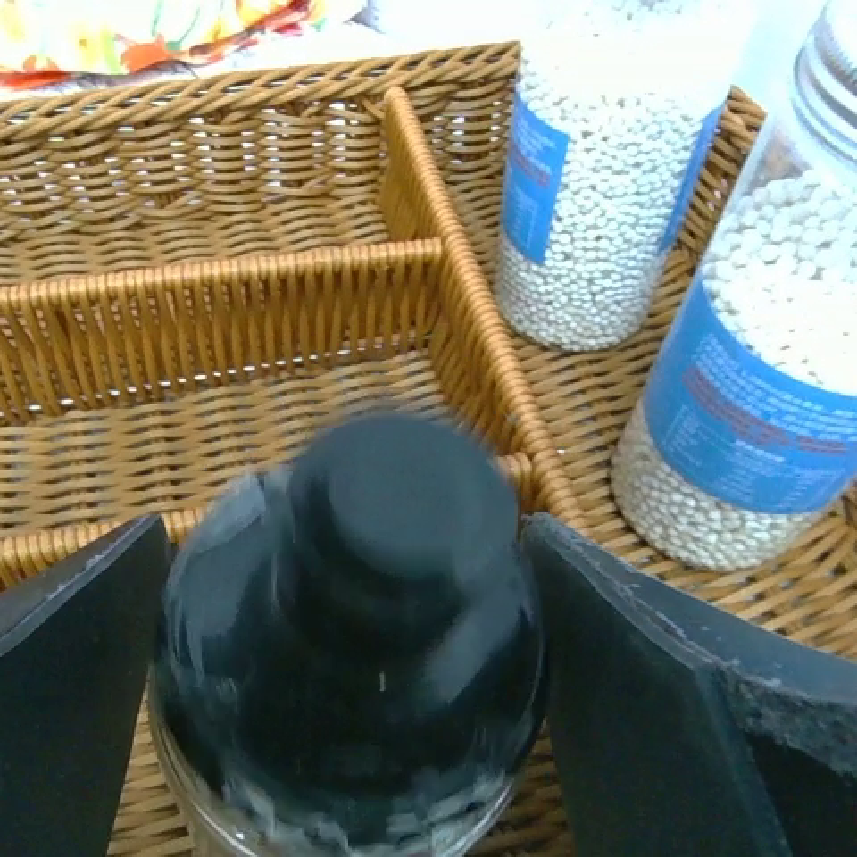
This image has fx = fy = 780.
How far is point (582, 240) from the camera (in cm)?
24.3
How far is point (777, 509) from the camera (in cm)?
19.7
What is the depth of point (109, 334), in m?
0.246
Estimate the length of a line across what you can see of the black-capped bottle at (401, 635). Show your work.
Real size ≈ 5.8 cm
Opposite edges: (161, 635), (543, 635)
Size in the image = 543 − 161 = 382 px
